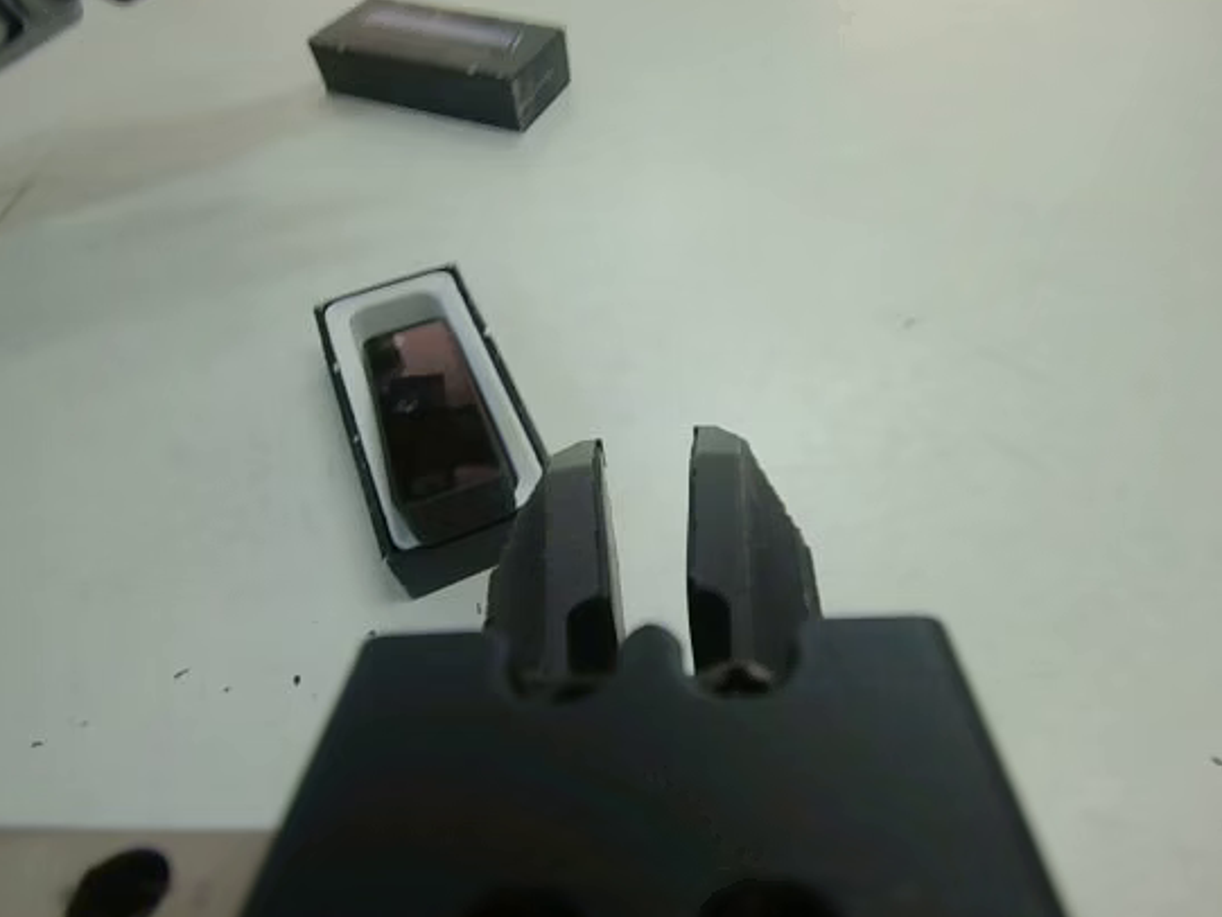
estimated depth of the box at (486, 68): 11.7 inches
the box at (486, 68) maximum length: 4.7 inches
